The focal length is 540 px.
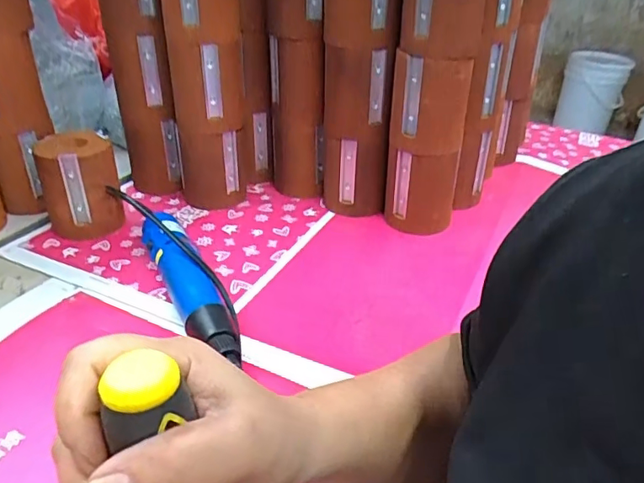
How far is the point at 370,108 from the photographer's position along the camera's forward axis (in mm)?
566

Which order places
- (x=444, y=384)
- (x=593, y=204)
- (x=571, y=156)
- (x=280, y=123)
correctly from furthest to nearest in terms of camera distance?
(x=571, y=156), (x=280, y=123), (x=444, y=384), (x=593, y=204)

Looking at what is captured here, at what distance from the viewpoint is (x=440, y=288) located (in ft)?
1.712

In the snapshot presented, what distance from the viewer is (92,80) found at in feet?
2.503

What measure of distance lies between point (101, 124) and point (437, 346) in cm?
63.5

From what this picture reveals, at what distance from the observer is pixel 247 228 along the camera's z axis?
2.056ft

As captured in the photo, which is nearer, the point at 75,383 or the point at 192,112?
the point at 75,383

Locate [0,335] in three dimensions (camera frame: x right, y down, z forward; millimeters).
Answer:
(-282, 82, 472)

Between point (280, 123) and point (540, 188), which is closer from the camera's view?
point (280, 123)

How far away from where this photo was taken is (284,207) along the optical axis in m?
0.670

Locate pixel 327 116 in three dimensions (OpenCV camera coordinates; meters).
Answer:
(0.006, -0.144, 0.618)

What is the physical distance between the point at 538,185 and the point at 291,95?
374 millimetres

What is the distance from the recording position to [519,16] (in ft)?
2.218

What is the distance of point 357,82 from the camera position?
1.774ft

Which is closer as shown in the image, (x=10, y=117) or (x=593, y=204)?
(x=593, y=204)

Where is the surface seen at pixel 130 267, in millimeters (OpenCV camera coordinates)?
(-199, 27, 559)

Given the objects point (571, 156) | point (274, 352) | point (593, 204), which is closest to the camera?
point (593, 204)

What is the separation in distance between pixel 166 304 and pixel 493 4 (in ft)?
1.689

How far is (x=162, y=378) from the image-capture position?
0.574 feet

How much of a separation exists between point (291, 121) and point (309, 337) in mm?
302

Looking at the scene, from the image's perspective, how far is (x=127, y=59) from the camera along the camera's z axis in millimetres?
613

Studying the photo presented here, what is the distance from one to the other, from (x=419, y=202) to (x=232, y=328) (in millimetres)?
268

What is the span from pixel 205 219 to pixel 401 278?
0.251 m
